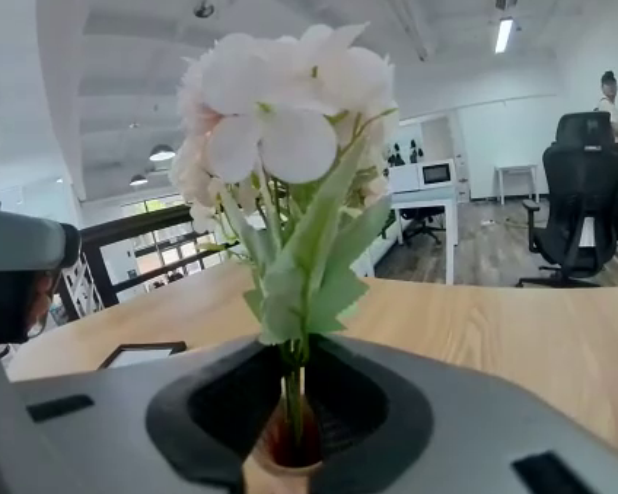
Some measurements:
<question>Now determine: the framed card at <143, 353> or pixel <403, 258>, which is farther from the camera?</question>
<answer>Pixel <403, 258>, by depth.</answer>
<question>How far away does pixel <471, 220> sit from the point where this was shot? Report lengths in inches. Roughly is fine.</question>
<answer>Close to 117 inches.</answer>
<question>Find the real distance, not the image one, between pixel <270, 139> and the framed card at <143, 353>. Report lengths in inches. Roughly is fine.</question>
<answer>Around 17 inches, point to point.</answer>
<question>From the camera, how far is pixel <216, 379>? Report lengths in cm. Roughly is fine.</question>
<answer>Pixel <216, 379> sits about 7 centimetres away.</answer>
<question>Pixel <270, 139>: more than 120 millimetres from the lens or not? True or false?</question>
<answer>False.</answer>
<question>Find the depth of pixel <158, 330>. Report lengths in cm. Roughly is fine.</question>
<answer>42 centimetres from the camera.</answer>
